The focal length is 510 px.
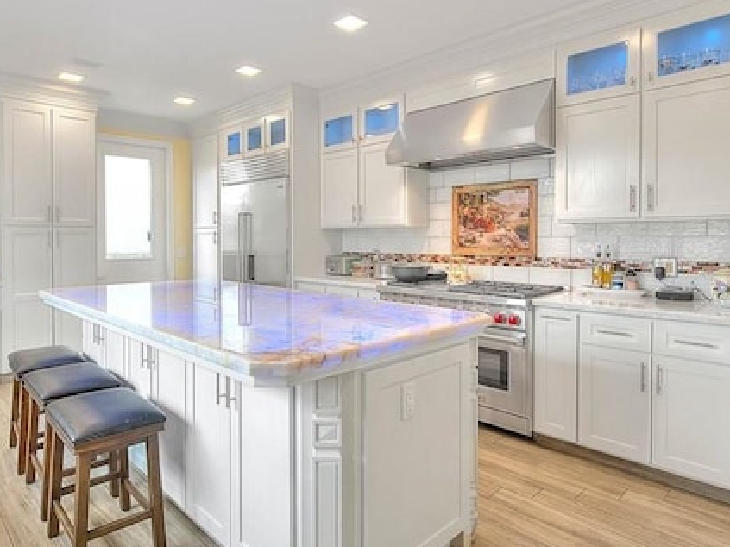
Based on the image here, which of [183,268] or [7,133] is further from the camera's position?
[183,268]

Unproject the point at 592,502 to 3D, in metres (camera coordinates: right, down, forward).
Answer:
(1.12, 1.13, 2.63)

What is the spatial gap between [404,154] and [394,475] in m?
2.83

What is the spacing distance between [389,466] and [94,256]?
14.6 ft

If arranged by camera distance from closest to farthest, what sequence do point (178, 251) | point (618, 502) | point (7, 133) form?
point (618, 502), point (7, 133), point (178, 251)

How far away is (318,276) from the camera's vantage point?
5.06 m

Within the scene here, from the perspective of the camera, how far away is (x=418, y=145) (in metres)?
4.01

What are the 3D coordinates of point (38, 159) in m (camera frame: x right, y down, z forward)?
(-3.13, -1.09, 4.68)

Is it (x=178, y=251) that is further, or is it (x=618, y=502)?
(x=178, y=251)

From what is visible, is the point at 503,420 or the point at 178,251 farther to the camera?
the point at 178,251

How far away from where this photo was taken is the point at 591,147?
3300 millimetres

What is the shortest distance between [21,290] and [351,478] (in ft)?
14.3

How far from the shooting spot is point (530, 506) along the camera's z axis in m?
2.57

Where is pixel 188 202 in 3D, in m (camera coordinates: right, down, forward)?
(-2.27, -0.92, 6.41)

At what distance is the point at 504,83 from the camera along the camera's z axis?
368 cm

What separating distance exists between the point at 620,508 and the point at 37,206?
516 centimetres

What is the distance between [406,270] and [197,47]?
2396 mm

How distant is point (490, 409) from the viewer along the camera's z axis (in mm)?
3514

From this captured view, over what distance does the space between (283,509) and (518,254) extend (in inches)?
113

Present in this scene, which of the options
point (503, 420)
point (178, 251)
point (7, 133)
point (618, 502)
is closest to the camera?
point (618, 502)

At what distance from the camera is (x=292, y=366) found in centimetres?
139

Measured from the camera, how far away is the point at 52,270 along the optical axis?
15.8 feet

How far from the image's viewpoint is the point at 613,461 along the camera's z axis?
302cm
